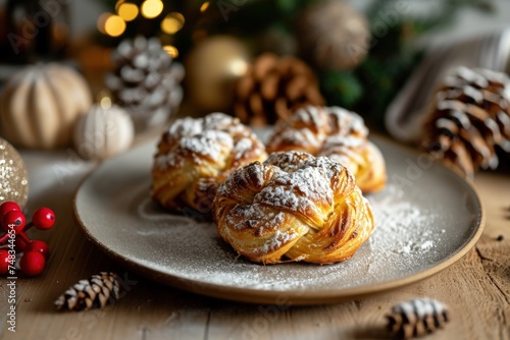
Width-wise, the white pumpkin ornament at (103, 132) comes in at 0.049 m.
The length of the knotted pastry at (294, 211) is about 0.091 m.
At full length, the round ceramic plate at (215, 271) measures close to 0.241 m.
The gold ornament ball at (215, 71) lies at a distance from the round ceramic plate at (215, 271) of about 0.308 m.
